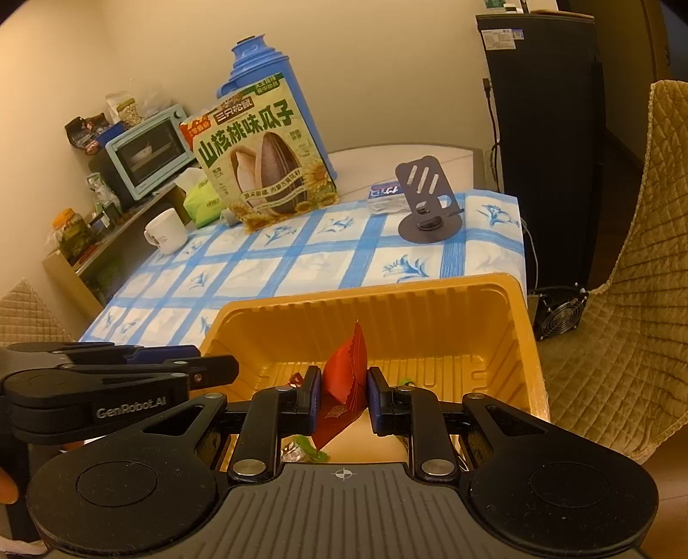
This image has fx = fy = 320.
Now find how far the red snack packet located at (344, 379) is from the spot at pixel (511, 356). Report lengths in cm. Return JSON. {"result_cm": 13.2}
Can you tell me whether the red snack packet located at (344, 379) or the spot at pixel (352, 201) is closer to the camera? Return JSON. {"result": "red snack packet located at (344, 379)"}
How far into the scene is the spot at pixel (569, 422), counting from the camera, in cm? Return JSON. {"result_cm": 44.7}
